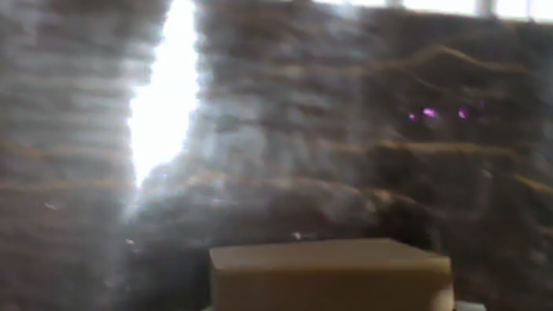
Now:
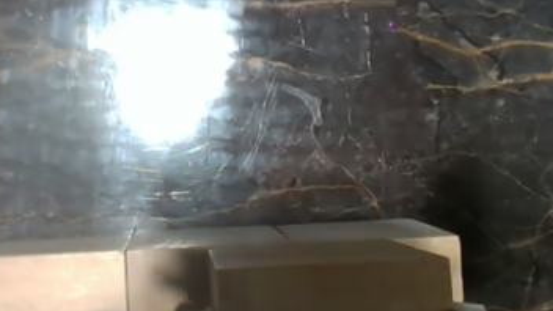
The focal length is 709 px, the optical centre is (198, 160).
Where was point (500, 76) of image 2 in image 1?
out of view
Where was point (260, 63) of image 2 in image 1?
[388, 202]
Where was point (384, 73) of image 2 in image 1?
[499, 220]
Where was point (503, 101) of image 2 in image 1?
out of view
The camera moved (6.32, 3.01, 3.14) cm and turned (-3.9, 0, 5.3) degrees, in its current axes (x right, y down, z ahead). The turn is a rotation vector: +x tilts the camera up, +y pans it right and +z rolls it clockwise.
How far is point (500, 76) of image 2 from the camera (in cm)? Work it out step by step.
Same point in image 1: out of view, so can't triangulate
Depth ≈ 30.8 cm
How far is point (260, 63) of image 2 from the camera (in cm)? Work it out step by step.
Same point in image 1: (388, 202)
Lens distortion: small
Without the rotation = (388, 202) rotated by (3.9, 0, -5.3) degrees = (389, 136)
Parallax in x = 389 − 260 = 129 px
Pixels from centre = 389 − 198 = 191 px
Depth = (focal length × move right − pixels from centre × move ahead) ÷ parallax = (709 × 6.32 − 191 × 3.14) ÷ 129 = (4480.88 − 599.74) ÷ 129 = 3881.14 ÷ 129 = 30.1 cm
